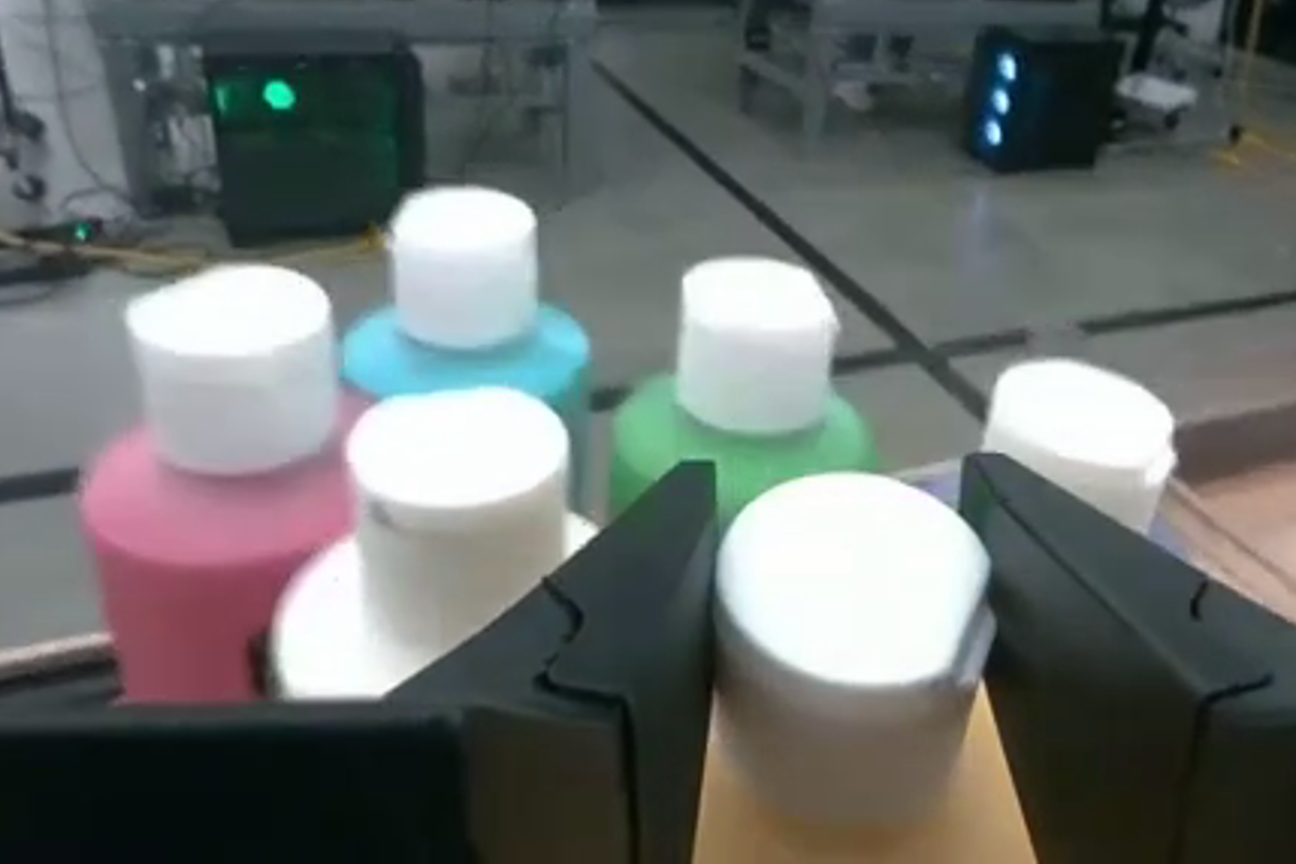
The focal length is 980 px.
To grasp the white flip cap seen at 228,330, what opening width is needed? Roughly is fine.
0.03 m
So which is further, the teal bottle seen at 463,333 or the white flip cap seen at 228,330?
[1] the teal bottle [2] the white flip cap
1
